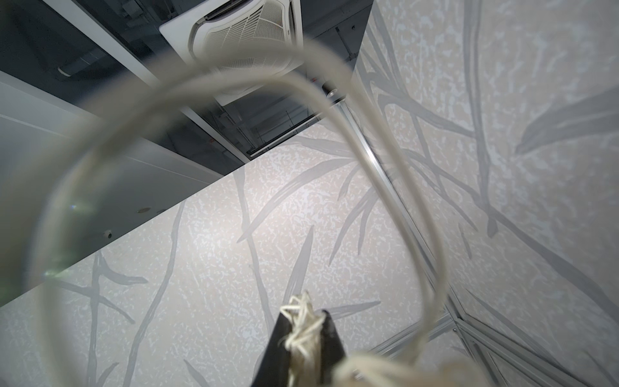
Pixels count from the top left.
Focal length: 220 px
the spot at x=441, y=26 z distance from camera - 242 millimeters
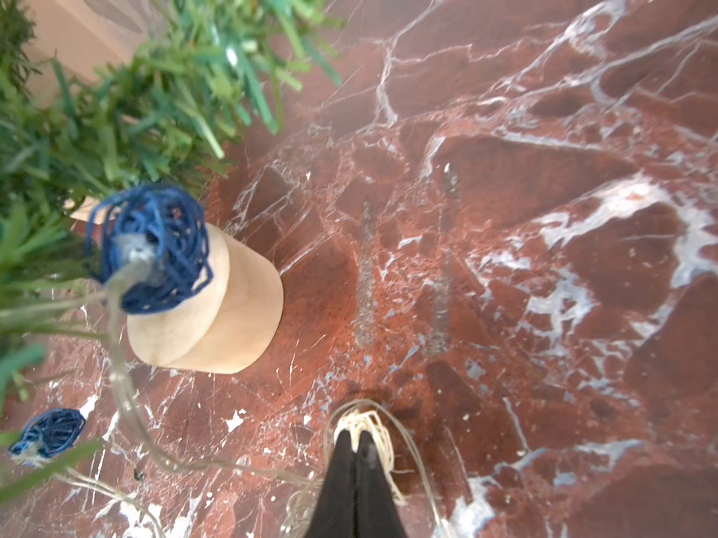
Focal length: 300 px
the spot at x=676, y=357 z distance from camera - 120 millimeters
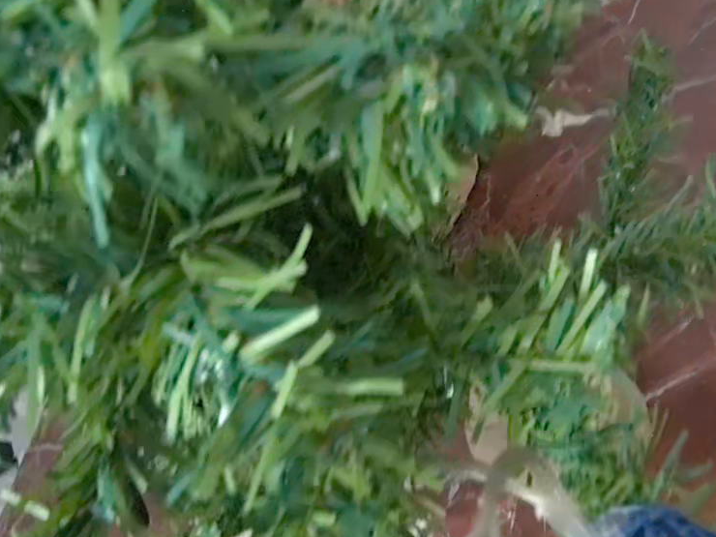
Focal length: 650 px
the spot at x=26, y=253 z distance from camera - 145 millimeters
